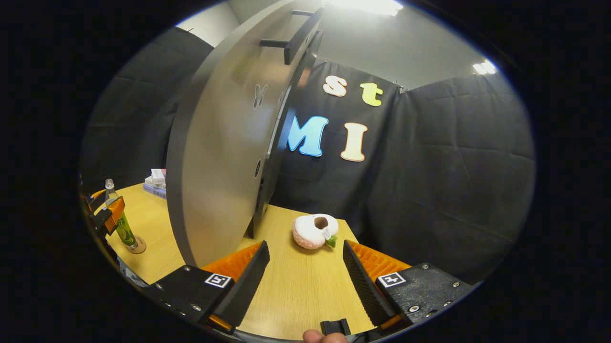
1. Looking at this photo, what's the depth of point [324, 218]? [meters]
0.568
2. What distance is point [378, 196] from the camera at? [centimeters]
91.1
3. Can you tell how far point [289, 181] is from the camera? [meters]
0.928
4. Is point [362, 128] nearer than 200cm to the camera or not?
Yes
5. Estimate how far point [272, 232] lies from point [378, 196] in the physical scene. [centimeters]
70.8
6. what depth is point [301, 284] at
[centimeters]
33.2
